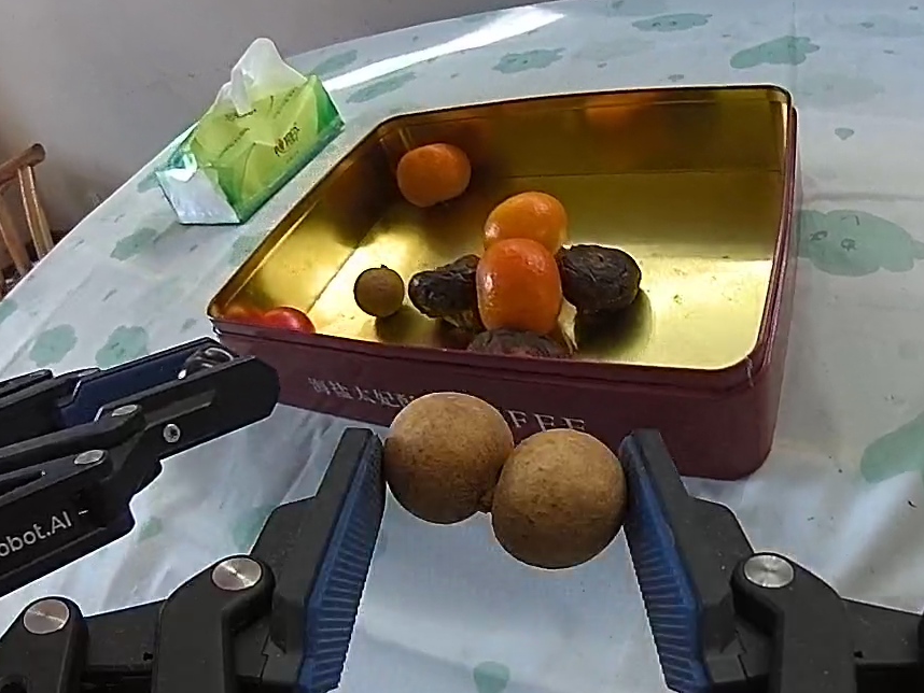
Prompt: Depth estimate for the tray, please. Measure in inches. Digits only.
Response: 12.9

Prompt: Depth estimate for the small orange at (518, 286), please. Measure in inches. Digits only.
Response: 9.9

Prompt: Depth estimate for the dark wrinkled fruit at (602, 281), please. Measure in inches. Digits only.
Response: 10.2

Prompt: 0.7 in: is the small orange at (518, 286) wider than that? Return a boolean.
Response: True

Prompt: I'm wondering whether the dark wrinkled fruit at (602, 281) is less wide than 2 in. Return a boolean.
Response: True

